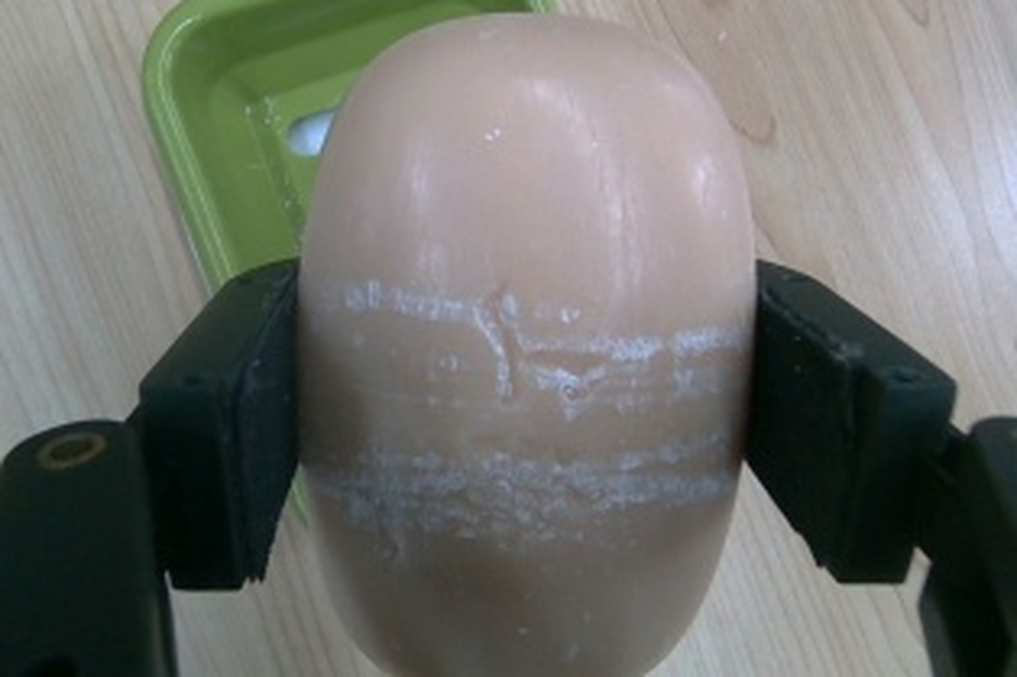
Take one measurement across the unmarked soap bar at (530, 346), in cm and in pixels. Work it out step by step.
Actual size ≈ 5.5 cm
Edges: (299, 346), (749, 346)
Size in pixels = 749 − 299 = 450 px
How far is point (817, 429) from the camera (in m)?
0.076
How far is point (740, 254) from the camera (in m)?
0.084
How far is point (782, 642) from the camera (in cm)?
19.4
